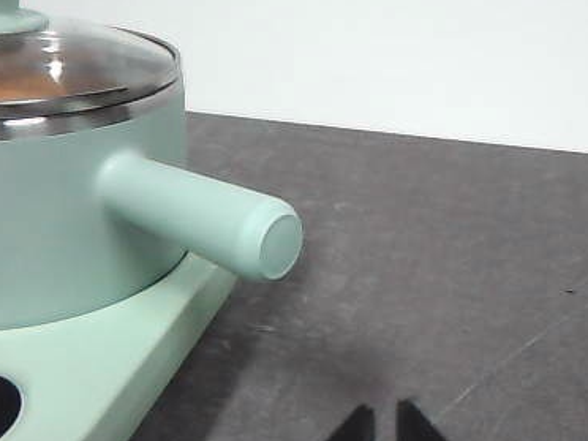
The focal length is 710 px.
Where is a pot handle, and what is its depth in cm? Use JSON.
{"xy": [241, 228], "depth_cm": 24.8}
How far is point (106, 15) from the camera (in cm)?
72.3
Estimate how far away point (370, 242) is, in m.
0.507
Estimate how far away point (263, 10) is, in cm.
70.2
